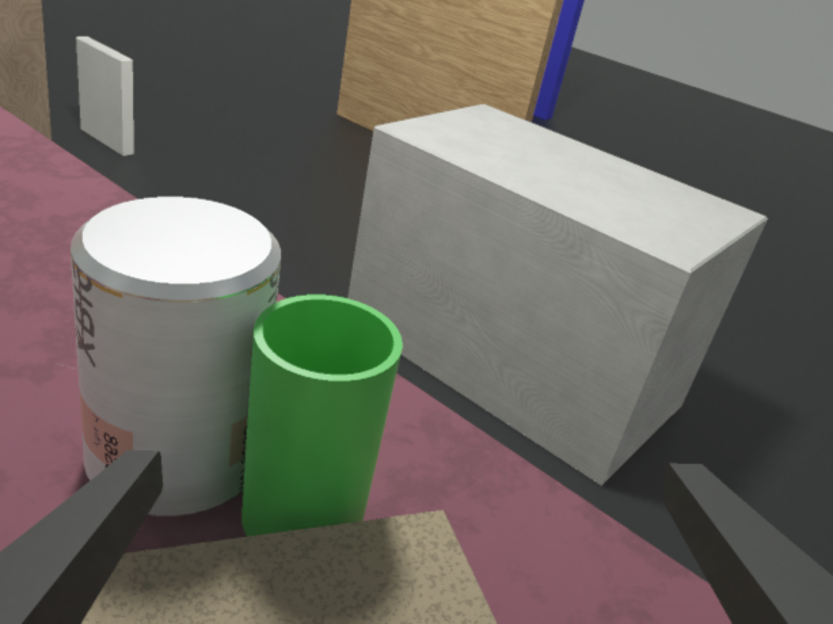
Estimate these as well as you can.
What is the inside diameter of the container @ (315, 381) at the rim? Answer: 5 centimeters
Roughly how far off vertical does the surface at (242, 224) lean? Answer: 90°
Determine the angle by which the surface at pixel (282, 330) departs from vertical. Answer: 0°
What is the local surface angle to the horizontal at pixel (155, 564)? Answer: 0°
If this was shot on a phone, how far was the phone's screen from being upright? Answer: 31°
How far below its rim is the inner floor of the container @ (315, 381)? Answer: 9 centimeters
